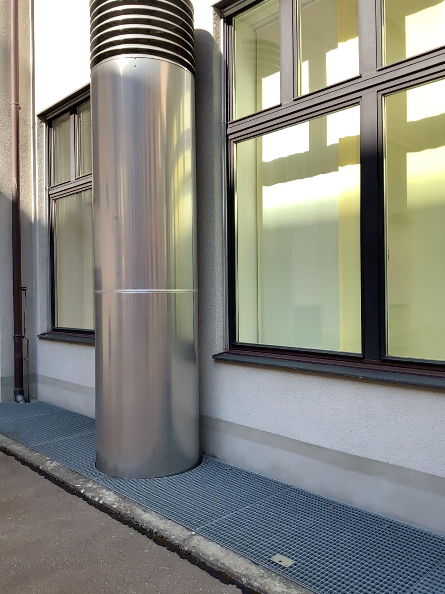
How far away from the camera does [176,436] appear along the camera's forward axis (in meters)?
3.61

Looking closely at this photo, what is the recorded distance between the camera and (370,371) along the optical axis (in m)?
3.06

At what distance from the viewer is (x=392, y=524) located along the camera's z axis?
2797mm

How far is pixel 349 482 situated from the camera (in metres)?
3.08

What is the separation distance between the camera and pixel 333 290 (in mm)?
3838

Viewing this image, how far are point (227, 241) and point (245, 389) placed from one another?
1195mm

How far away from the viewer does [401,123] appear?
333cm

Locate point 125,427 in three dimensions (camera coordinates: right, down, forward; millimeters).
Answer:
(-694, 929, 3508)

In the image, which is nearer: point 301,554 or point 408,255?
point 301,554

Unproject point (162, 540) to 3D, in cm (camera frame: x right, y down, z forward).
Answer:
(-33, 132, 267)

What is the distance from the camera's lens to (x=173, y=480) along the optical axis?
3486 millimetres

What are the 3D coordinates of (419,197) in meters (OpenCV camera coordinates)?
(1.32, -0.66, 3.36)

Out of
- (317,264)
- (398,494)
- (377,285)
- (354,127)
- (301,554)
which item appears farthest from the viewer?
(317,264)

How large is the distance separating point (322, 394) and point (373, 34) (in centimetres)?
247

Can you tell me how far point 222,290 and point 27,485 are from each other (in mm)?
2010

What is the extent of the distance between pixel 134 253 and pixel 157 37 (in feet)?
5.13

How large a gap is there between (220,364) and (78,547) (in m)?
1.71

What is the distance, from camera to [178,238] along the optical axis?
151 inches

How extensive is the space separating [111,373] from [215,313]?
1.00 meters

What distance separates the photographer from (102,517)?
2963 millimetres

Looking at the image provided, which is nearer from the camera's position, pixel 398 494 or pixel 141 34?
pixel 398 494

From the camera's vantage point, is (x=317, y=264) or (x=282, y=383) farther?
(x=317, y=264)

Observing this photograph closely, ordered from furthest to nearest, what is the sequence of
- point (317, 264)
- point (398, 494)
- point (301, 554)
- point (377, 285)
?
1. point (317, 264)
2. point (377, 285)
3. point (398, 494)
4. point (301, 554)
